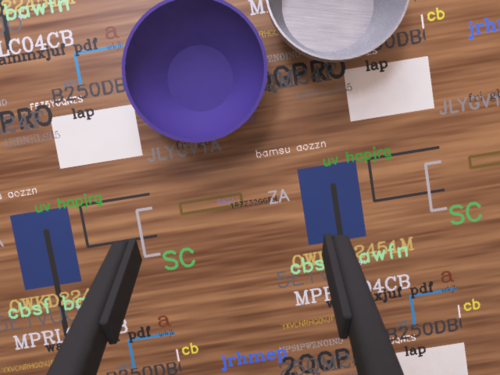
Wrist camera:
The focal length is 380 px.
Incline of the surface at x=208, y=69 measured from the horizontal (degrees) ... 0
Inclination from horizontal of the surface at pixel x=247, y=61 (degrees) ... 44
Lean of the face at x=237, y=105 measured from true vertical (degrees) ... 49
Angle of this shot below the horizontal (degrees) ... 86
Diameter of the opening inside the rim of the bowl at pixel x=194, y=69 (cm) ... 8
